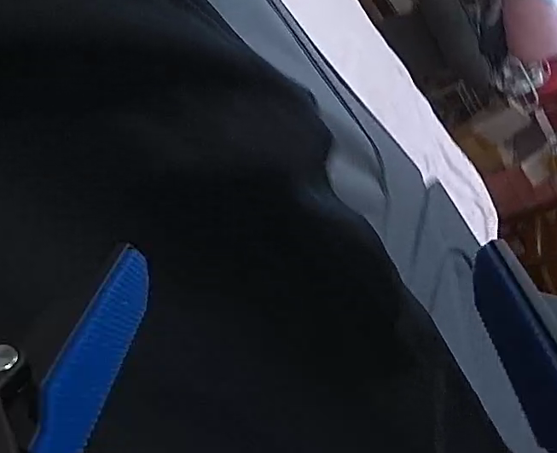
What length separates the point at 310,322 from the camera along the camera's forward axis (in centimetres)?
27.4

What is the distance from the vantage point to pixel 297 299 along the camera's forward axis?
270 mm

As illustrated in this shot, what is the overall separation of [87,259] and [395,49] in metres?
1.628

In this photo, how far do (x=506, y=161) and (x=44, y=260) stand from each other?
7.748 ft

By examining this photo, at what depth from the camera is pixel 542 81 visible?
2.020 m

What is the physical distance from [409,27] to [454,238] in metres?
1.236

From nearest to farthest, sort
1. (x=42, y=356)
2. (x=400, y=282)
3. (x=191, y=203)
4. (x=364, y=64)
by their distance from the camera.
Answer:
(x=42, y=356)
(x=191, y=203)
(x=400, y=282)
(x=364, y=64)

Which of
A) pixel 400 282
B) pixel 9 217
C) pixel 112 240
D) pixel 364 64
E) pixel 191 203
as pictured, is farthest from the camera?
pixel 364 64

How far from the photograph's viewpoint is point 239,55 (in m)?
0.262

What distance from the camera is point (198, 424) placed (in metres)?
0.205

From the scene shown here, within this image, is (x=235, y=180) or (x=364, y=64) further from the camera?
(x=364, y=64)

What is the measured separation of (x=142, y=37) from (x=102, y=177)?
6.6 cm

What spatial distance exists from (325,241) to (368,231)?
4.1 centimetres

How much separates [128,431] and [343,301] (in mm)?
147

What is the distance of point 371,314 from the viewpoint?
30.0 centimetres

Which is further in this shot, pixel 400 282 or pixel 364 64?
pixel 364 64

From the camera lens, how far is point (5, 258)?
0.539 ft

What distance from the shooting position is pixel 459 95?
2.120 meters

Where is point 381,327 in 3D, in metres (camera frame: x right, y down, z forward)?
(0.060, 0.061, 0.305)

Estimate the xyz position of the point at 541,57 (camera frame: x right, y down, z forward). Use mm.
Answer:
(920, -560, 1602)

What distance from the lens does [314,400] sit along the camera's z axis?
0.850 ft

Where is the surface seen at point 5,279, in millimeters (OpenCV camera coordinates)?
(-92, 22, 162)

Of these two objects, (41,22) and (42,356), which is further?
(41,22)
